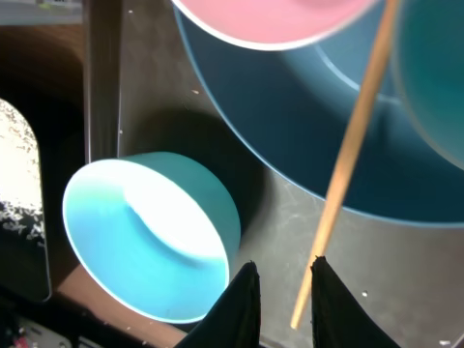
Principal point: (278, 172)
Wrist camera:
Identify the light-blue cup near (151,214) and give its position relative to the camera as x, y, z in meters, using the axes x right, y down, z forward. (-0.099, 0.032, 0.244)
